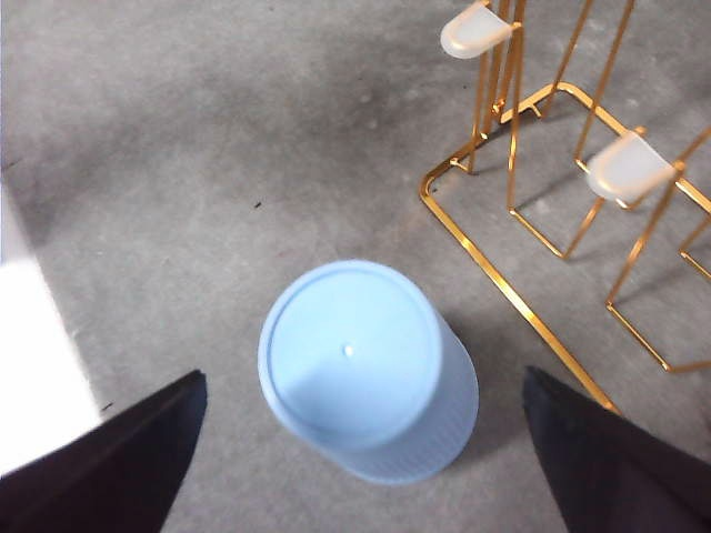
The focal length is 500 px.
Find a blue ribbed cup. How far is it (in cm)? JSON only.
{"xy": [369, 378], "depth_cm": 16.1}
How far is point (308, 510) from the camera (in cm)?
27.1
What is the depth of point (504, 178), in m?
0.323
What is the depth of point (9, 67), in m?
0.435
